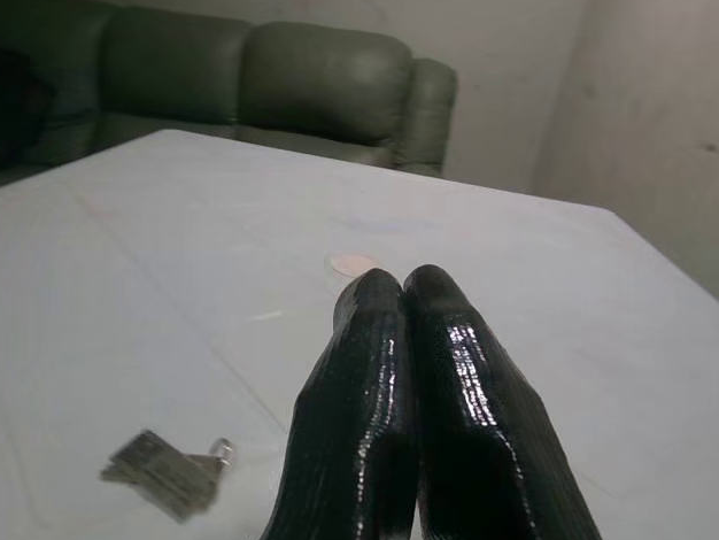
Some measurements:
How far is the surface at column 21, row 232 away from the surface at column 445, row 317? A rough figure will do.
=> 43 cm.
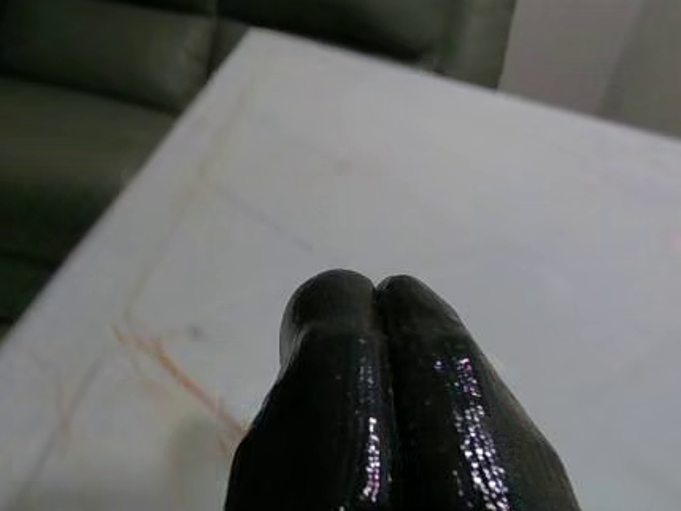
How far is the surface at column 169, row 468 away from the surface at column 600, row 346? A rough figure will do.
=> 21 cm.
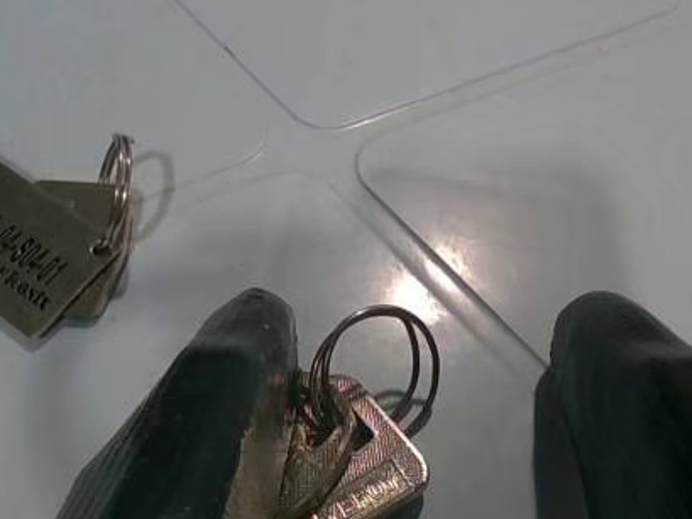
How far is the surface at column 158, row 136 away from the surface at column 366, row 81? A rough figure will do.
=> 4 cm.
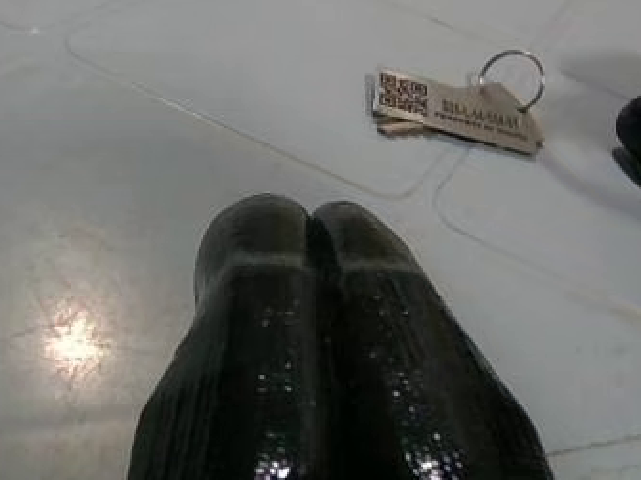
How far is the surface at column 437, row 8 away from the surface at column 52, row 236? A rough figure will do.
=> 19 cm.
